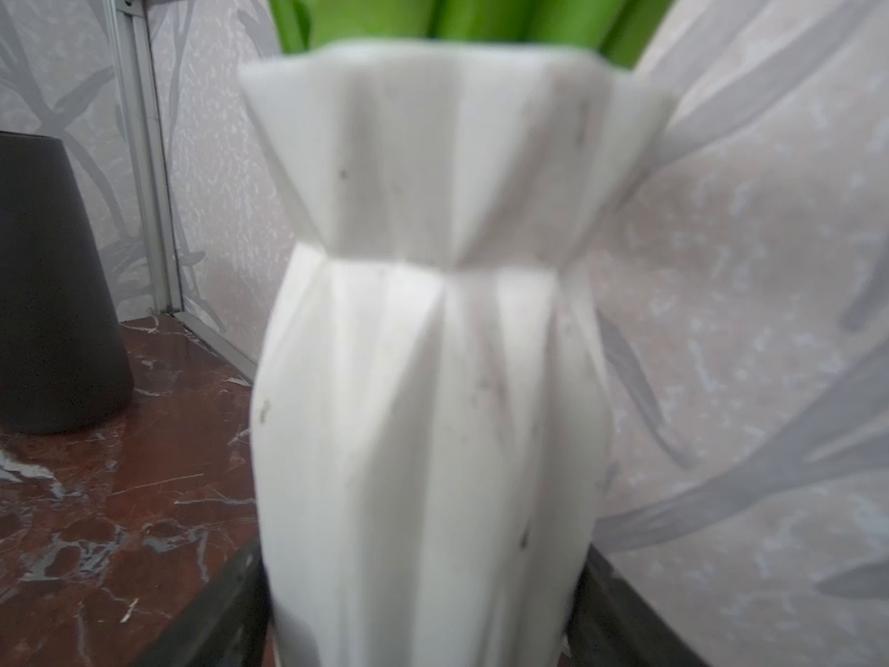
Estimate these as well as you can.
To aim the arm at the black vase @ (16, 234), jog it 10.8 inches to the left and 1.2 inches up.
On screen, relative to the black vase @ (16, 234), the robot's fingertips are lower.
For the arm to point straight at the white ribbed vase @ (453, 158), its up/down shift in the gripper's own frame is 3.3 inches up.
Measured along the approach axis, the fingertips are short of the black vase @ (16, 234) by 8.1 inches.
